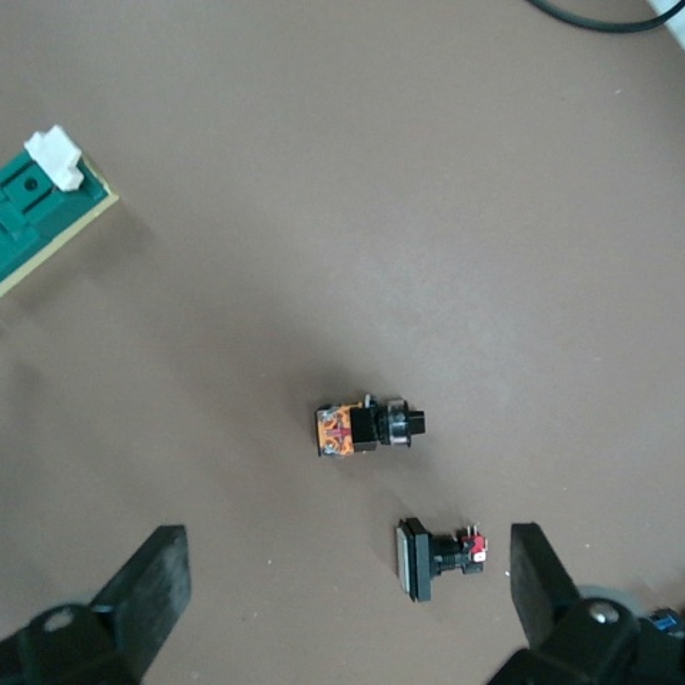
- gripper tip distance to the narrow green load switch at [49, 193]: 328 mm
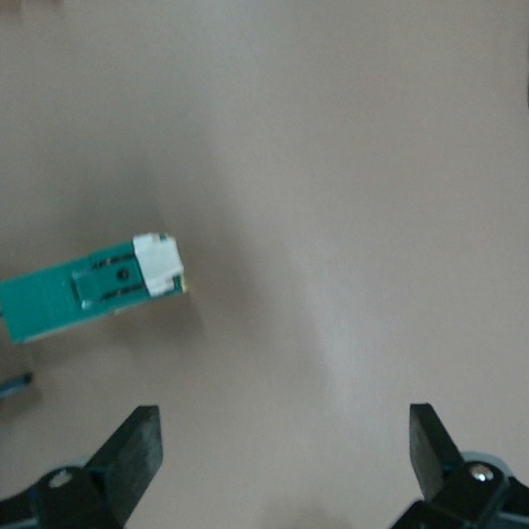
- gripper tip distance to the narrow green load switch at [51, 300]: 218 mm
